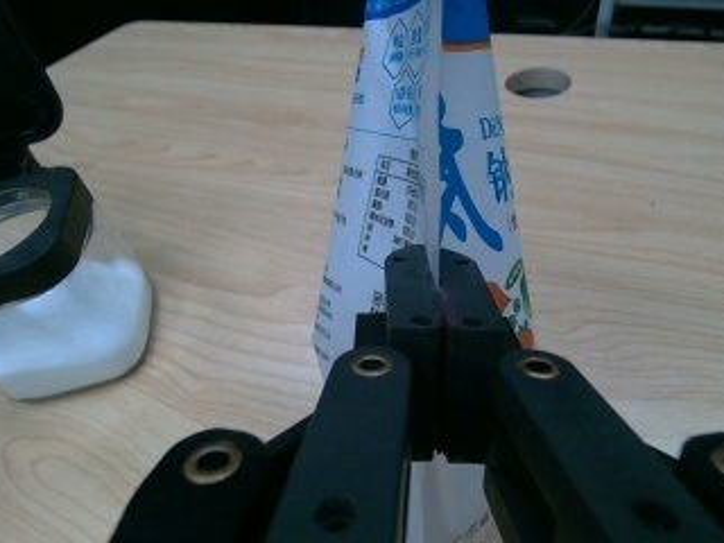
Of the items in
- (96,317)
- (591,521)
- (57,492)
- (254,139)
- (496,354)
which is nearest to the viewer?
(591,521)

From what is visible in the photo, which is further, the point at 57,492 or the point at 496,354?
the point at 57,492

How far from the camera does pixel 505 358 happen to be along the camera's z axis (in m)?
0.074

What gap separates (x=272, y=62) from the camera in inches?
19.06

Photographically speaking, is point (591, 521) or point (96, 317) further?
point (96, 317)

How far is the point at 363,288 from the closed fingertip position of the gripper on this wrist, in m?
0.028

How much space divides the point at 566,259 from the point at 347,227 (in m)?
0.157

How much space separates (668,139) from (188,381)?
1.028 ft

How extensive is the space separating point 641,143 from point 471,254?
0.782 ft

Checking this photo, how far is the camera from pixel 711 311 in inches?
8.37

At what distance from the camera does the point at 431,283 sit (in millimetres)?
94

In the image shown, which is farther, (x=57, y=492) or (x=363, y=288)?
(x=57, y=492)

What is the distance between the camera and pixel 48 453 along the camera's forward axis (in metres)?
0.226

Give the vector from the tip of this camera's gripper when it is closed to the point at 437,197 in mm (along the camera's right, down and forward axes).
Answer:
(2, -22, -6)

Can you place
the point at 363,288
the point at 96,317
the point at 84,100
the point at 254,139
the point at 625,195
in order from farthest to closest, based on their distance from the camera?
the point at 84,100
the point at 254,139
the point at 625,195
the point at 96,317
the point at 363,288

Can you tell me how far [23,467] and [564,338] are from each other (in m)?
0.248

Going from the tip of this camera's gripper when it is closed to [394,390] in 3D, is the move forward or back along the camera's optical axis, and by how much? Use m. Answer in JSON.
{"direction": "back", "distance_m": 0.045}

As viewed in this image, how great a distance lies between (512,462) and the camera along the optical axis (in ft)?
0.230

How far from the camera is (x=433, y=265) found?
10.1 cm

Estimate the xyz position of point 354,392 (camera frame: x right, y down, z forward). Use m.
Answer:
(-0.001, 0.016, 0.067)

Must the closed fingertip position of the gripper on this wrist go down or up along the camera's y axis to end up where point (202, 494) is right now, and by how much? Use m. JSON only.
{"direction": "down", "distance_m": 0.017}

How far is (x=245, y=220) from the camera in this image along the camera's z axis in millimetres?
319

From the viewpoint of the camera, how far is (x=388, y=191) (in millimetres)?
124

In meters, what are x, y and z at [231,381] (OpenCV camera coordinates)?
(-0.061, 0.052, 0.235)

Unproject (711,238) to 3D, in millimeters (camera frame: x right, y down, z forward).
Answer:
(178, -17, 240)

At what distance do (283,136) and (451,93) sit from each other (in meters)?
0.288

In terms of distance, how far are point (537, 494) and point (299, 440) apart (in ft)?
0.108
